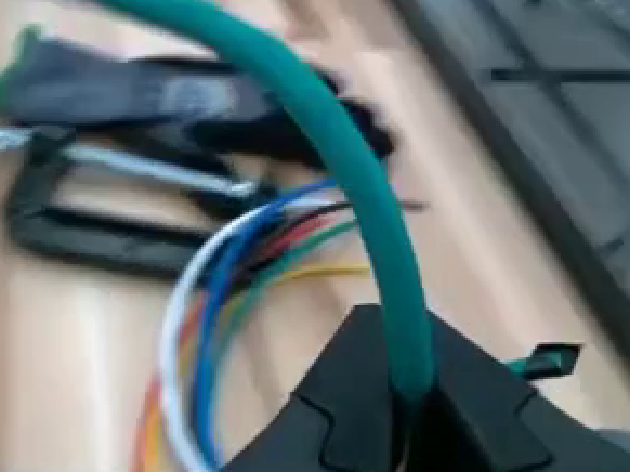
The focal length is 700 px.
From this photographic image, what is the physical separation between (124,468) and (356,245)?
17.7 cm

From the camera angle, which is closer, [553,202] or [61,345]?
[61,345]

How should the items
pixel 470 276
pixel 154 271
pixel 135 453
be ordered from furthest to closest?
pixel 470 276, pixel 154 271, pixel 135 453

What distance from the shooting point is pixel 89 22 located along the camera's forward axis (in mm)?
506

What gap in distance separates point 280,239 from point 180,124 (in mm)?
101

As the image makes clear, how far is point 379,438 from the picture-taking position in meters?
0.07

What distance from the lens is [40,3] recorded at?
511 millimetres

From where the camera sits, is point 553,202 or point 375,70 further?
point 375,70

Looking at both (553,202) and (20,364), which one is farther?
(553,202)

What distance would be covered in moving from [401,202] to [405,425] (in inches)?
14.16

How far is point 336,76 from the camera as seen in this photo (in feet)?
1.70

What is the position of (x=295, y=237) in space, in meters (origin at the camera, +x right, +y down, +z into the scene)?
(-0.011, 0.000, 0.385)

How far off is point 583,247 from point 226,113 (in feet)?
0.76

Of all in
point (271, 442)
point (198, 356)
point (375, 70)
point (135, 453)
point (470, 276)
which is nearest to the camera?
point (271, 442)

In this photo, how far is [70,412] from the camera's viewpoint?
30.6 cm

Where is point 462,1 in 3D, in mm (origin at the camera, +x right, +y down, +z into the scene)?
(511, -817, 2410)

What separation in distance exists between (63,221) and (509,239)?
262 millimetres

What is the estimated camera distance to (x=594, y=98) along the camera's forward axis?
84.69 inches

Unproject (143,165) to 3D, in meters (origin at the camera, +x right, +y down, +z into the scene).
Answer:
(-0.097, -0.040, 0.397)

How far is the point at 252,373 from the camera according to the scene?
0.34 meters

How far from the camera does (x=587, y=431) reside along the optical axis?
6.6 cm

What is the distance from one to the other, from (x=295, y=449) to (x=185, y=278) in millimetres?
293

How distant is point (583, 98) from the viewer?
2.14 metres
